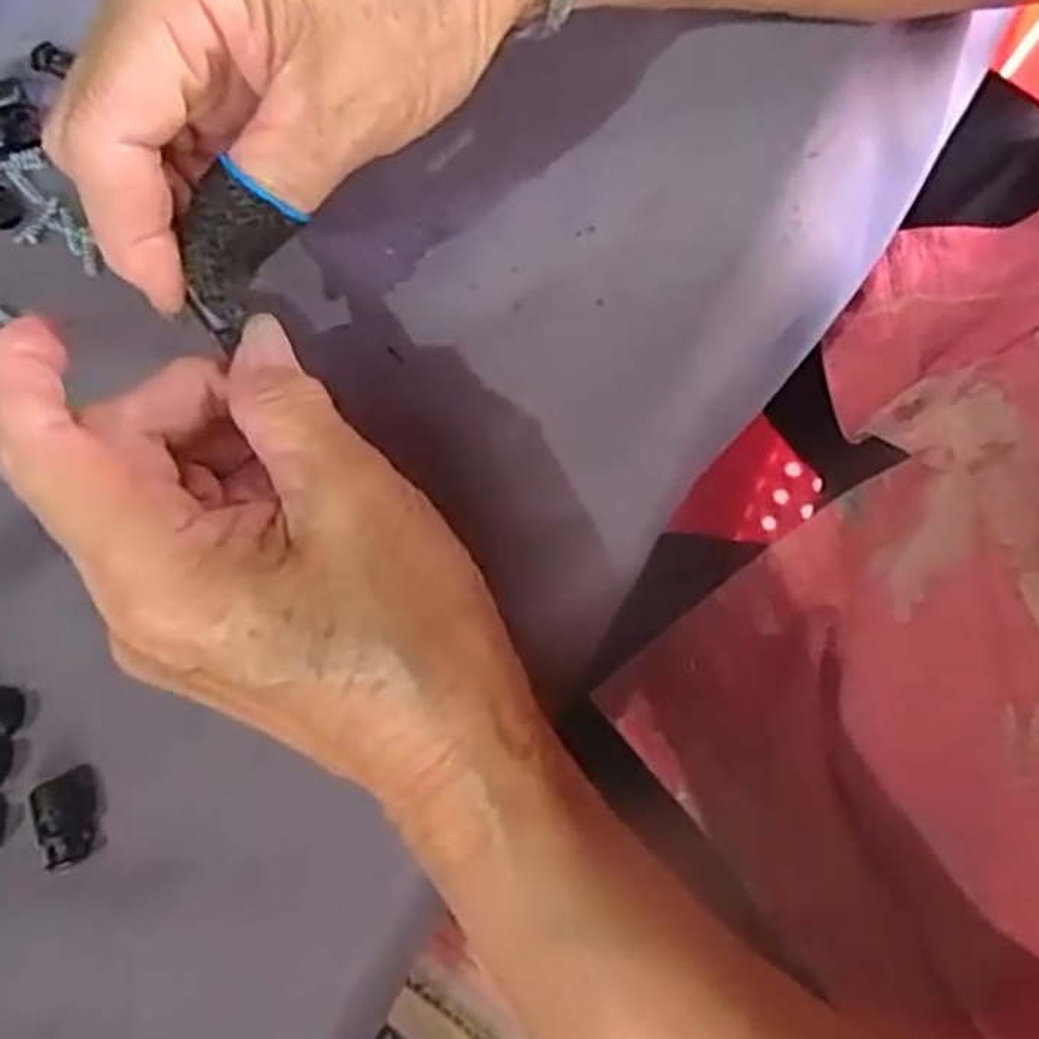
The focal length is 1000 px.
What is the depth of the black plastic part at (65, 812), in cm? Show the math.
Opposite edges: (66, 770), (66, 870)
Actual size ≈ 2.5 cm
Apparent size = 870 − 770 = 100 px
Depth = focal length × actual size ÷ apparent size = 1000 × 2.5 ÷ 100 = 25.0 cm
